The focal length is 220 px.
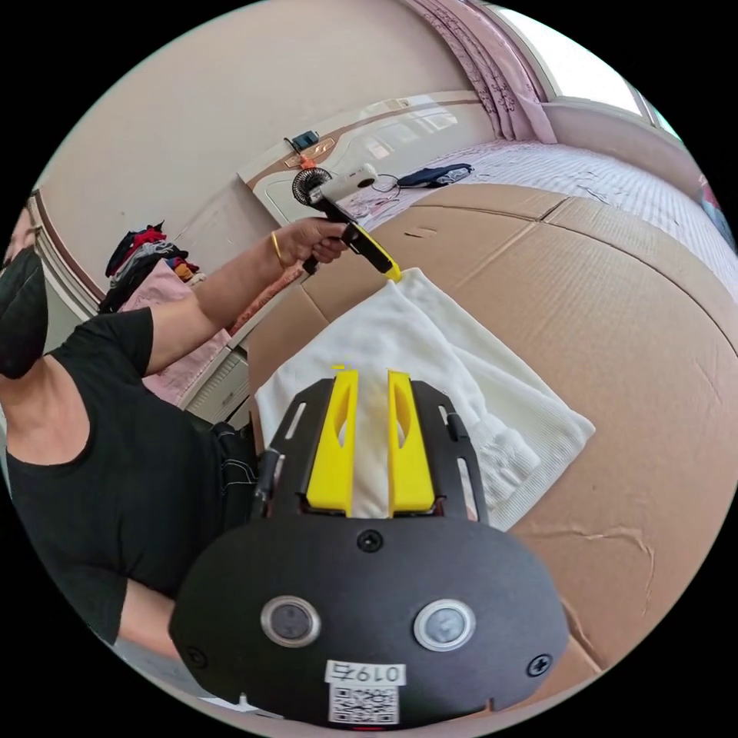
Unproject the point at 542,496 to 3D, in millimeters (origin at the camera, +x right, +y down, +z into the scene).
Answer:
(204, 148, 184)

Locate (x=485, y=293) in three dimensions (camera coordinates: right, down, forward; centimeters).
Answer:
(23.3, -16.2, 38.8)

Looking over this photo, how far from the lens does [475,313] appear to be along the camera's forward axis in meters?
0.374

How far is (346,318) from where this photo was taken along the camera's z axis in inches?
17.02

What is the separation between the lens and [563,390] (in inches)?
9.08

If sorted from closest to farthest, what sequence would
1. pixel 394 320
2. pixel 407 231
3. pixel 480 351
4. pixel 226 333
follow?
1. pixel 480 351
2. pixel 394 320
3. pixel 407 231
4. pixel 226 333

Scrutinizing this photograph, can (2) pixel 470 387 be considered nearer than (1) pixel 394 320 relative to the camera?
Yes

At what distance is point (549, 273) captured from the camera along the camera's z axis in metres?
0.331

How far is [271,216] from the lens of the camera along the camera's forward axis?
138.5 centimetres

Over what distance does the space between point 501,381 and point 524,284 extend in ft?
0.849

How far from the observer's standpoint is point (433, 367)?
0.886 ft

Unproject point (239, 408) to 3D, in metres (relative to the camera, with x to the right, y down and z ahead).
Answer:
(-1.088, 0.295, 1.581)

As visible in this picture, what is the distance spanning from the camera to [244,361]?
140.8cm

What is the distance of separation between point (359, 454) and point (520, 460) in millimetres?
173

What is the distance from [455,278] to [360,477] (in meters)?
0.456

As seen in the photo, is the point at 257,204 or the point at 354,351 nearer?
the point at 354,351

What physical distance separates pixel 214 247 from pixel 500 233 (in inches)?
79.50

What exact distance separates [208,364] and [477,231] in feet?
5.432

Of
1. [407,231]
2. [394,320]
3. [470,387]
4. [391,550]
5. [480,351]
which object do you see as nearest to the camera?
[391,550]

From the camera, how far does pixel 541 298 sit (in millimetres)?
316

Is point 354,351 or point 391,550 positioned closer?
point 391,550

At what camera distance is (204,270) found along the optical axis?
1.423 m

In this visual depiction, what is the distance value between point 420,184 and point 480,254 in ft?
3.701
